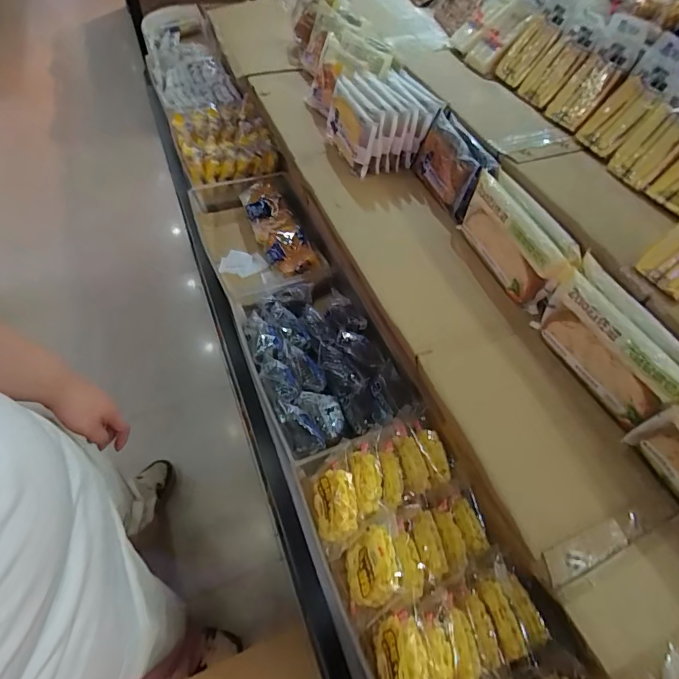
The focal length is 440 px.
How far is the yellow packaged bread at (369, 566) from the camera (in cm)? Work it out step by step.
Edge pixels: (368, 527), (383, 606)
Real size ≈ 9.3 cm
Apparent size = sqrt((383 - 368)^2 + (606 - 527)^2) = 80 px
Depth = focal length * real size / apparent size = 440 * 9.3 / 80 = 51.2 cm
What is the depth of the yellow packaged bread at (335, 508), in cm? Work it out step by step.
Edge pixels: (330, 467), (340, 551)
Real size ≈ 10.5 cm
Apparent size = sqrt((340 - 330)^2 + (551 - 467)^2) = 85 px
Depth = focal length * real size / apparent size = 440 * 10.5 / 85 = 54.4 cm
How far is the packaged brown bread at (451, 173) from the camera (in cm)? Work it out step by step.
Edge pixels: (437, 114), (497, 177)
Real size ≈ 13.3 cm
Apparent size = sqrt((497 - 437)^2 + (177 - 114)^2) = 87 px
Depth = focal length * real size / apparent size = 440 * 13.3 / 87 = 67.3 cm
